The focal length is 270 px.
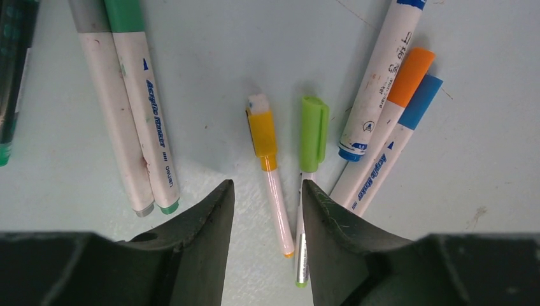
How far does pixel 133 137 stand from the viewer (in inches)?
5.04

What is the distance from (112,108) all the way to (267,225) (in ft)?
0.373

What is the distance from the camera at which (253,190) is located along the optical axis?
167 mm

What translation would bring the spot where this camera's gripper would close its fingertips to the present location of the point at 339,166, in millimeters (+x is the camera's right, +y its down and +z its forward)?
(44, -10, 21)

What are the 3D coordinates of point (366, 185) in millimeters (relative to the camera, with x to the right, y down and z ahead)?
(58, 20, 168)

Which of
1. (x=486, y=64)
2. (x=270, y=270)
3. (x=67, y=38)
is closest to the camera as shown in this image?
(x=67, y=38)

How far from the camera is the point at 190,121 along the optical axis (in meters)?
0.141

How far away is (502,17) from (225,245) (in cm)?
18.9

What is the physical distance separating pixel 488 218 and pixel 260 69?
0.225 m

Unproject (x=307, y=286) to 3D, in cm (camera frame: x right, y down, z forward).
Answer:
(2.9, 10.6, 21.7)

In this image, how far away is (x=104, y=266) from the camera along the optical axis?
1.57 inches

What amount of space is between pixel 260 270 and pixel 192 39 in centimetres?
15.9

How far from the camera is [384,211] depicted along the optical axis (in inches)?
7.76

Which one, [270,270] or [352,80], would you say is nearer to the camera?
[352,80]

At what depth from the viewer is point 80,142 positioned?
0.135m

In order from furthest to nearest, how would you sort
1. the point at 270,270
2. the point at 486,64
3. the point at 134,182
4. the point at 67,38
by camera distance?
the point at 270,270
the point at 486,64
the point at 134,182
the point at 67,38

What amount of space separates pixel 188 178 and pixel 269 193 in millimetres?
48

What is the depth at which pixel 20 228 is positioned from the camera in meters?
0.149

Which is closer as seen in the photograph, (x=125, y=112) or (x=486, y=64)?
(x=125, y=112)

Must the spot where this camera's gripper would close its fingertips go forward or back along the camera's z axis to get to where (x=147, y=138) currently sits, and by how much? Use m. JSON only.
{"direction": "back", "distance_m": 0.020}

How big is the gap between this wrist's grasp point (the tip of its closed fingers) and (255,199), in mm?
25

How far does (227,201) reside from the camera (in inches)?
4.99

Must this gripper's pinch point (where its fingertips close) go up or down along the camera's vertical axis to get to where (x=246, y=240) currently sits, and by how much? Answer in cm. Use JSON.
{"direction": "down", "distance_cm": 4.0}

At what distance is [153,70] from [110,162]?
0.054 m

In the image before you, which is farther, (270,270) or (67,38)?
(270,270)

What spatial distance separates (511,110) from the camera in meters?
0.178

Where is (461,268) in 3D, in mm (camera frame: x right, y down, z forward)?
(23, 14, 33)
